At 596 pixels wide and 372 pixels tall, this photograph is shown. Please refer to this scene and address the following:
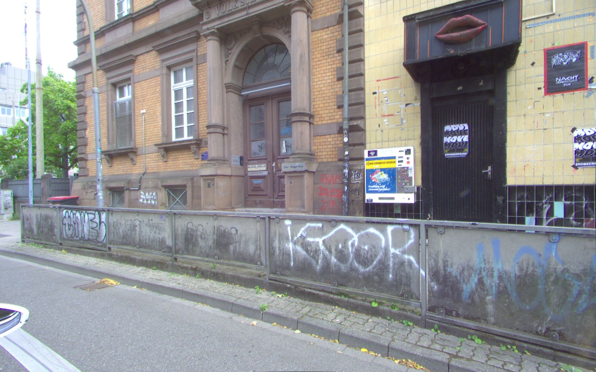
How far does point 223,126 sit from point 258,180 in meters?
1.69

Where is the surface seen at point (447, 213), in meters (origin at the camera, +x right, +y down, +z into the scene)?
(2.92, 0.42, 5.97)

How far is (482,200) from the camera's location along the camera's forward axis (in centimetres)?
571

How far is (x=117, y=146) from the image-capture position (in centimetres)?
1112

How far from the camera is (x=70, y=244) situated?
24.3ft

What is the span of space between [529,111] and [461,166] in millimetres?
1322

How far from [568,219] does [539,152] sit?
1.13 metres

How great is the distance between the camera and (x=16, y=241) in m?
8.52

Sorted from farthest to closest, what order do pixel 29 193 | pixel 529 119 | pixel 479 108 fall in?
pixel 29 193 → pixel 479 108 → pixel 529 119

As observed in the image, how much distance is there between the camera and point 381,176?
5896 millimetres

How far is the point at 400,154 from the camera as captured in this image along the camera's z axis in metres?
5.73

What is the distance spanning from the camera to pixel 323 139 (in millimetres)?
7005

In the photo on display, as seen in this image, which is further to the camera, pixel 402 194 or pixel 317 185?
pixel 317 185

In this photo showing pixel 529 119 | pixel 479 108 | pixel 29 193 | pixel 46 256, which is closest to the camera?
pixel 529 119

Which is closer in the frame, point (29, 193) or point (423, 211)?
point (423, 211)

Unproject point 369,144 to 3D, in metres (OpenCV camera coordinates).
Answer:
(1.51, -0.96, 6.49)

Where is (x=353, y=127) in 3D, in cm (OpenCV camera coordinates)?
(119, -133, 658)

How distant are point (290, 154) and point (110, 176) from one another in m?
7.15

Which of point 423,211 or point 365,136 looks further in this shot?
point 365,136

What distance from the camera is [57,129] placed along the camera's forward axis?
2393 centimetres

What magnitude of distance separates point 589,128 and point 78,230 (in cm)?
1003

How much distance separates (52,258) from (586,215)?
10.0 meters

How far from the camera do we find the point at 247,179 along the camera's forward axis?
8746mm
